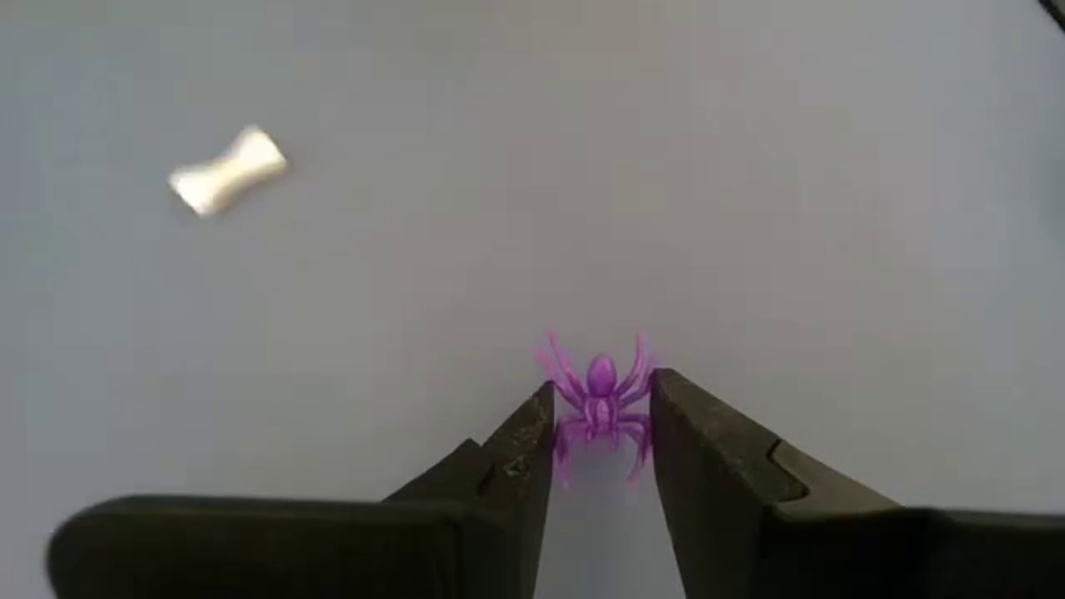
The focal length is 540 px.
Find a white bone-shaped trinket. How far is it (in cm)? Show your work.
Position in the image: (230, 172)
Opposite edges: (182, 200), (275, 144)
Span in pixels = √((275 − 182)² + (200 − 144)²) = 109 px
Real span ≈ 2.5 cm
Depth = focal length × real span ÷ span in pixels = 540 × 2.5 ÷ 109 = 12.4 cm
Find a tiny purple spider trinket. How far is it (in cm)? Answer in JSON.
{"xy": [599, 396], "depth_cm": 12.0}
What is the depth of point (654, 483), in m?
0.116
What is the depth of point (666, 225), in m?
0.135
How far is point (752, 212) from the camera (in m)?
0.138
